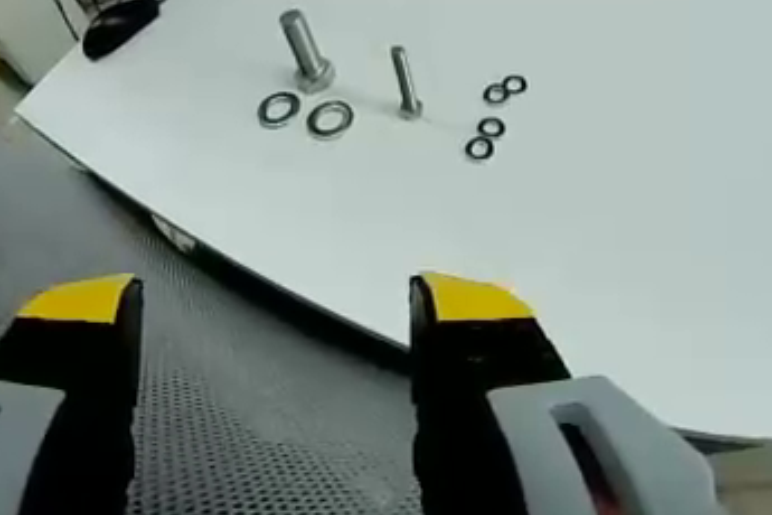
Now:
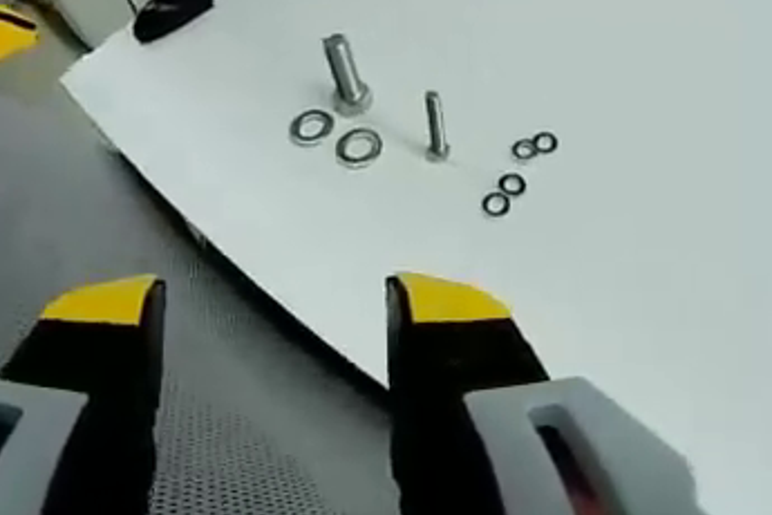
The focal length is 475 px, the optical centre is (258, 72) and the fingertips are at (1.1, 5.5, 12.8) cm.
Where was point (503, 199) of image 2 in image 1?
[485, 142]
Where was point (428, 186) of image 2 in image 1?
[405, 145]
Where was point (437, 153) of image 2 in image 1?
[410, 111]
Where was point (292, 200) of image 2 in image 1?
[269, 182]
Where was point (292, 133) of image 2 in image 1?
[259, 117]
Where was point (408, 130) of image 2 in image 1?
[377, 94]
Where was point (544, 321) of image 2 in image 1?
[549, 254]
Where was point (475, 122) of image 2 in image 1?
[442, 74]
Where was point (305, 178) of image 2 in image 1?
[278, 158]
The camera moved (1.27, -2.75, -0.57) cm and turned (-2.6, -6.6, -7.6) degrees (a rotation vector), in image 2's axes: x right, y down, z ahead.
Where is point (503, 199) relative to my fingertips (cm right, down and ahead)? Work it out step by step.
Match in image 1: (485, 142)
Lens distortion: too large to triangulate
Depth by eye ≈ 27.1 cm
Right of the camera ≈ 15.9 cm
Down from the camera ≈ 8.3 cm
Offset = (right, down, depth) − fingertips = (15.9, 8.3, 27.1) − (1.1, 5.5, 12.8) = (14.8, 2.8, 14.3) cm
If I closed now, would that point be between the fingertips? no
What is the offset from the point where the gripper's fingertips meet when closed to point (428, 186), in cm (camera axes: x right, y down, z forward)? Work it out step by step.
Match in image 1: (405, 145)
Lens distortion: too large to triangulate
Depth by eye ≈ 30.2 cm
Right of the camera ≈ 11.5 cm
Down from the camera ≈ 7.8 cm
Offset = (right, down, depth) − fingertips = (11.5, 7.8, 30.2) − (1.1, 5.5, 12.8) = (10.4, 2.3, 17.4) cm
If I closed now, would that point be between the fingertips? no
